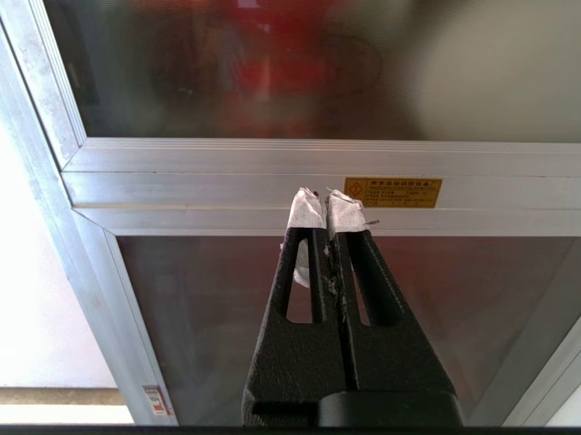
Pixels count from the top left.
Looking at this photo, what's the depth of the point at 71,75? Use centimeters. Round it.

Roughly 31 centimeters.

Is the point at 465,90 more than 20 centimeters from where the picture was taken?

yes

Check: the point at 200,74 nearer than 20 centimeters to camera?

no

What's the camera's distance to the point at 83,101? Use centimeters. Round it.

The depth is 32 centimeters.

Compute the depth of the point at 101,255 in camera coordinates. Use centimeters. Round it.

That's 40 centimeters.

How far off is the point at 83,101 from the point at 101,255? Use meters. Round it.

I'd say 0.16 meters.

